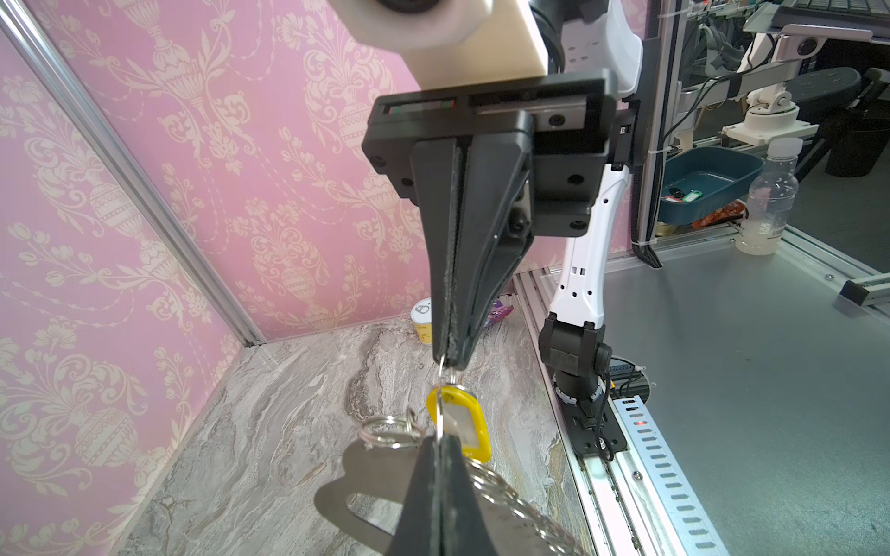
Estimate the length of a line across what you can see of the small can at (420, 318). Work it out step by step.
Real size ≈ 8.1 cm
Edge pixels: (420, 301), (422, 341)
Apparent size = √((422 - 420)² + (341 - 301)²) = 40 px
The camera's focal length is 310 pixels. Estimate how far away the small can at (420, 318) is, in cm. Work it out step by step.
Depth = focal length · real size / apparent size = 310 · 8.1 / 40 = 62.8 cm
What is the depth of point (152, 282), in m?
0.650
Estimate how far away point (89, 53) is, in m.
0.535
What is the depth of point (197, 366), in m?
0.716
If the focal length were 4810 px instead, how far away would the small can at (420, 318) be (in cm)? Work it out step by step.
Depth = focal length · real size / apparent size = 4810 · 8.1 / 40 = 974.0 cm
